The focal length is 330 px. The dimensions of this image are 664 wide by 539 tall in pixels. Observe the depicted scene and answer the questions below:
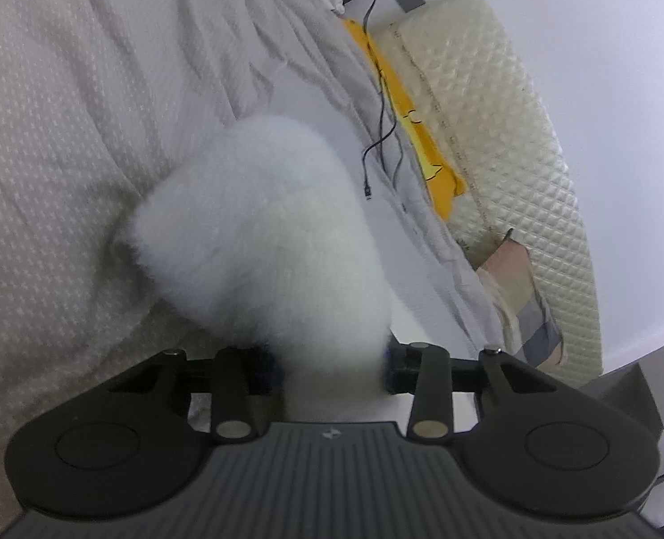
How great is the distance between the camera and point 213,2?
0.283 m

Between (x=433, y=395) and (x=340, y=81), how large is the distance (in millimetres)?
644

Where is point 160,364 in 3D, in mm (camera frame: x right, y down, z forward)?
(-51, 29, 87)

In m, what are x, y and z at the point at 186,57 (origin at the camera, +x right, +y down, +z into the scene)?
(-0.136, -0.195, 0.244)

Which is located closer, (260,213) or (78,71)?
(260,213)

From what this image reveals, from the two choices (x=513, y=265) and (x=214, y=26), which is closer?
(x=214, y=26)

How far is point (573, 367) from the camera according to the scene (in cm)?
127.7

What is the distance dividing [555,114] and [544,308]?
0.754 m

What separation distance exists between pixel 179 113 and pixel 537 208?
1.222m

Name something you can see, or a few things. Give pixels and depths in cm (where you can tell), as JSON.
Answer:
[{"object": "thin black cable", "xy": [378, 142]}, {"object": "grey wrinkled cover", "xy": [298, 62], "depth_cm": 44.2}, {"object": "white wall", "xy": [623, 84]}, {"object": "beige dotted bedsheet", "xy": [66, 150], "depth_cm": 13.5}, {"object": "yellow cloth", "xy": [418, 123]}]

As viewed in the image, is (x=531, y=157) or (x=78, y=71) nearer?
(x=78, y=71)

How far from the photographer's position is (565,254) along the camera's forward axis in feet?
3.596

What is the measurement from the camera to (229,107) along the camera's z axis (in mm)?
278

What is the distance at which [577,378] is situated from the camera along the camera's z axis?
1296 mm

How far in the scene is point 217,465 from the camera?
0.051 m

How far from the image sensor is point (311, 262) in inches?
4.17

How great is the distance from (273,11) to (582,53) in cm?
114.9

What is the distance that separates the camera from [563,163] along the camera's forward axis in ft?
3.176
